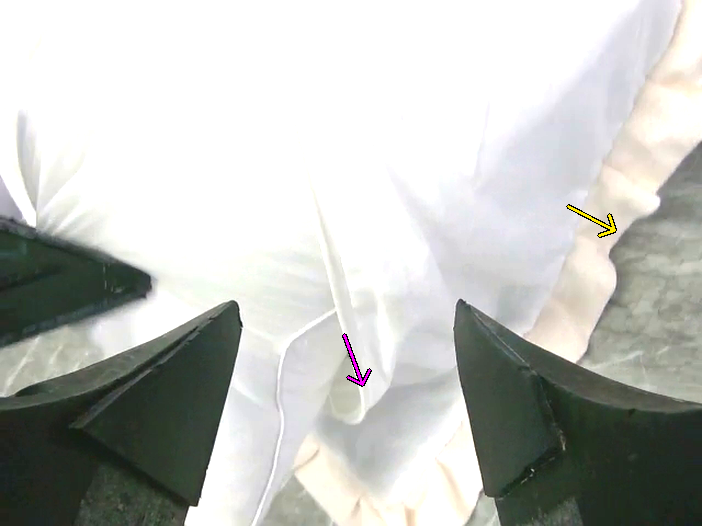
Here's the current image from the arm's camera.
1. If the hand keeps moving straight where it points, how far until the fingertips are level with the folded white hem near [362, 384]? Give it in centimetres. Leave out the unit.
0.8
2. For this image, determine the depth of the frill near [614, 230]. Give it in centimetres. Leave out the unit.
28.6
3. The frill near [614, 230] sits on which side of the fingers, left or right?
right
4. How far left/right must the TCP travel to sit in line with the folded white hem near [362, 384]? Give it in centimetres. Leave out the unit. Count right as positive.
+0.7
